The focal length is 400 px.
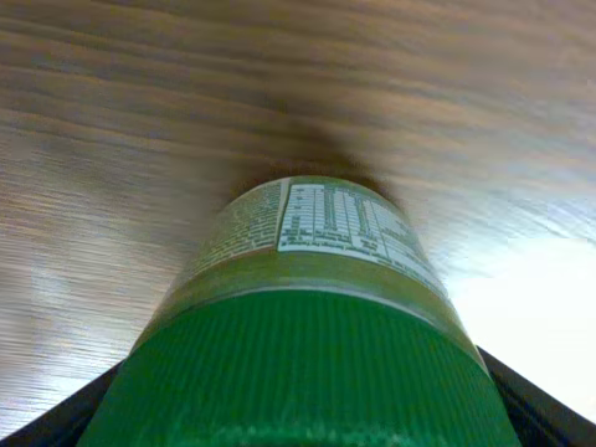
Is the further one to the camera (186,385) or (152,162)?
(152,162)

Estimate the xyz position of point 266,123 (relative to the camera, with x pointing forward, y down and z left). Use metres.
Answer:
(0.109, -0.027, 0.008)

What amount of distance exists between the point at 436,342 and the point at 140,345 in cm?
4.6

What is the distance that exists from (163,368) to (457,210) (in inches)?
3.56

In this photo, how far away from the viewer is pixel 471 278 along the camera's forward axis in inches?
4.82

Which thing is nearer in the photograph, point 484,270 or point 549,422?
point 549,422

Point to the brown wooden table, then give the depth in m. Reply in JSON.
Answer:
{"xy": [60, 148], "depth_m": 0.116}

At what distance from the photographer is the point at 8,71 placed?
0.356 feet

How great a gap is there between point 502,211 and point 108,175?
0.374 ft

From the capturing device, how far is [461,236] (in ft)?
0.385

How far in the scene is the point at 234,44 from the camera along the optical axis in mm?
102

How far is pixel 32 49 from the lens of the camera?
0.347 ft

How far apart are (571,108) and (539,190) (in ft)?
0.074

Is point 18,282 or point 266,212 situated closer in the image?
point 266,212

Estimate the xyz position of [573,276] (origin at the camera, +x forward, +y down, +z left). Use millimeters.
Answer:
(120, 16, -84)

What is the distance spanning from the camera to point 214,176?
0.116 m

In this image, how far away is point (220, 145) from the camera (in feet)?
0.368

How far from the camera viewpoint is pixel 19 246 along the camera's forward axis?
0.424 ft
